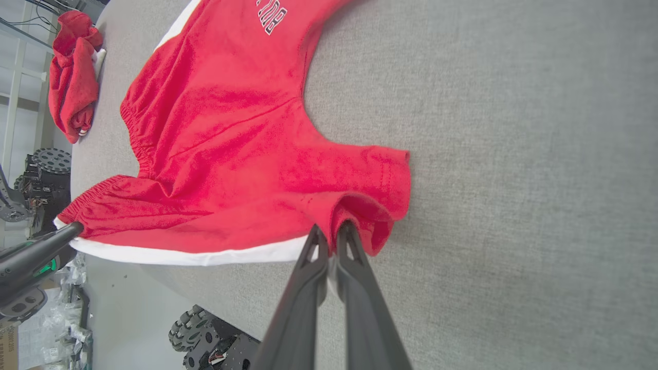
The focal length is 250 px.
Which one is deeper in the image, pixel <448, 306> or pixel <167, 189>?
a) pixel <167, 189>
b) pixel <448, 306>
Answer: a
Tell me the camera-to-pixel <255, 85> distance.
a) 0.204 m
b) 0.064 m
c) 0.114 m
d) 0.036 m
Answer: a
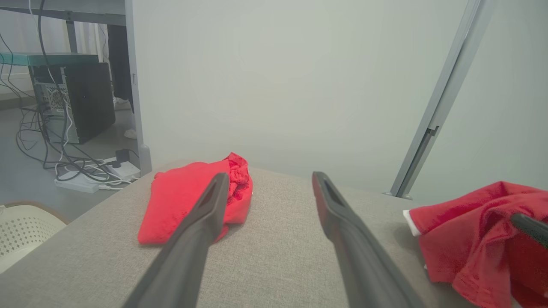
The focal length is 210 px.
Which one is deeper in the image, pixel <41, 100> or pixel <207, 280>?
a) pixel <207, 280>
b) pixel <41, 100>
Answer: b
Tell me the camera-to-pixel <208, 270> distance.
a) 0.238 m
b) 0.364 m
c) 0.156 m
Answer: a
